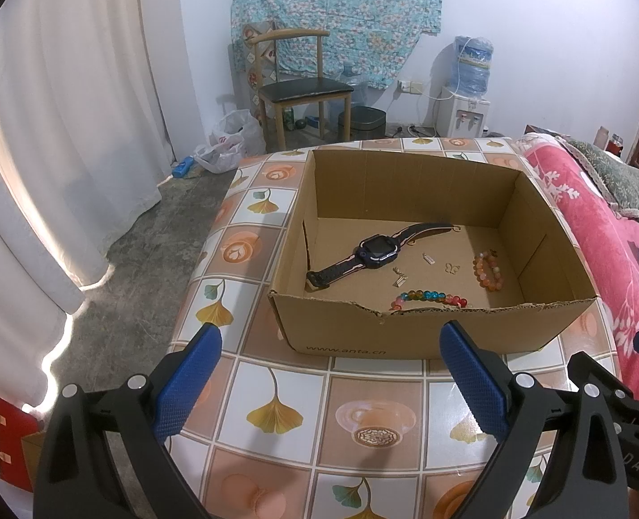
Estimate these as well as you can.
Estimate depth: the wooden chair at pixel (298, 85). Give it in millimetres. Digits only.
1200
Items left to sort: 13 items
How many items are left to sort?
There are 13 items left to sort.
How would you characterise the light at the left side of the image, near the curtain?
Bright light at the curtain's edges
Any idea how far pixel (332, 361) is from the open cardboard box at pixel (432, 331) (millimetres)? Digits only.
112
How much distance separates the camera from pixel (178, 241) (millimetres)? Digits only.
1081
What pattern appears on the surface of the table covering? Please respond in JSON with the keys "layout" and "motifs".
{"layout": "checkered squares", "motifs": ["yellow fan-shaped leaves", "cups"]}
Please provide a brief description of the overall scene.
An open cardboard box containing a dark watch, beaded bracelets and small metallic trinkets rests on a table with a patterned covering. Two black gripper fingers with blue pads extend into the foreground. Behind the table are a wooden chair, a water dispenser and pale curtains in an indoor room.
